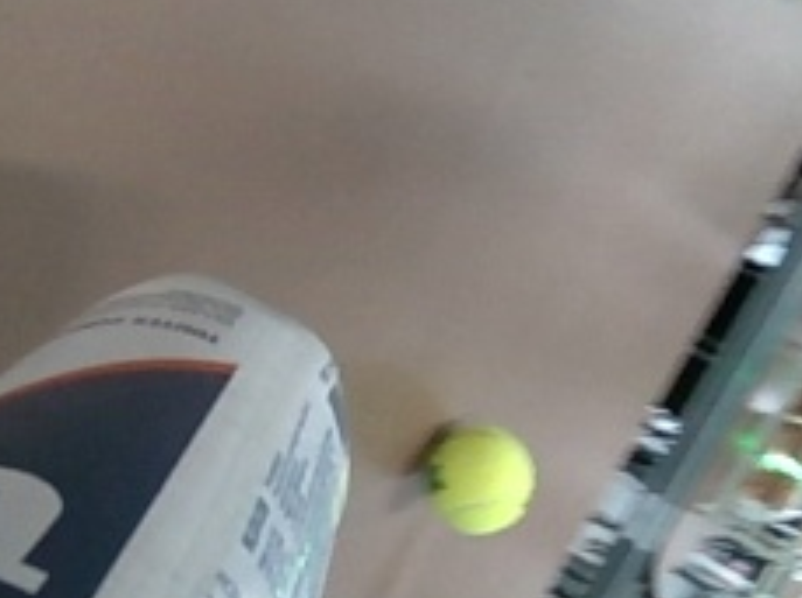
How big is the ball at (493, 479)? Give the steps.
True size ≈ 6.8 cm
Opposite edges: (425, 479), (534, 479)
Apparent size = 534 − 425 = 109 px
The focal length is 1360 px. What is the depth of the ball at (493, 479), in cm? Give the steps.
Depth = focal length × true size / apparent size = 1360 × 6.8 / 109 = 84.8 cm
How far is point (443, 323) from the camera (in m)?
0.751
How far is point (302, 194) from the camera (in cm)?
53.6
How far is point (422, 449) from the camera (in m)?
0.845
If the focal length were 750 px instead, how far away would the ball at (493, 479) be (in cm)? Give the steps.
Depth = focal length × true size / apparent size = 750 × 6.8 / 109 = 46.8 cm
